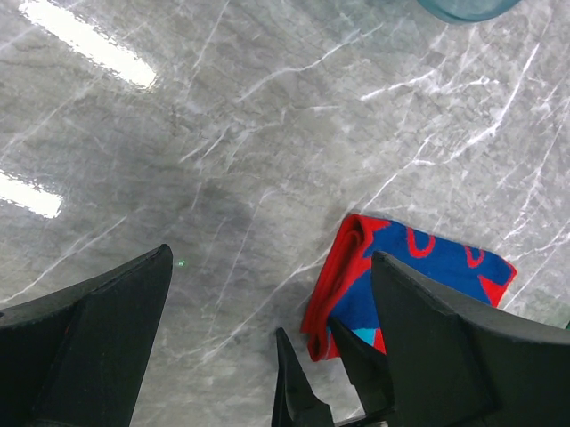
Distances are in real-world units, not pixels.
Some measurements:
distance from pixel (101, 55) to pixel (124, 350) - 166mm
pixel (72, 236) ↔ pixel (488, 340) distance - 224mm
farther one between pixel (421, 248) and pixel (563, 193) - pixel (563, 193)
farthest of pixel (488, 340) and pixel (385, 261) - pixel (385, 261)
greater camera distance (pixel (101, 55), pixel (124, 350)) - pixel (101, 55)
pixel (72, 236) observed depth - 212mm
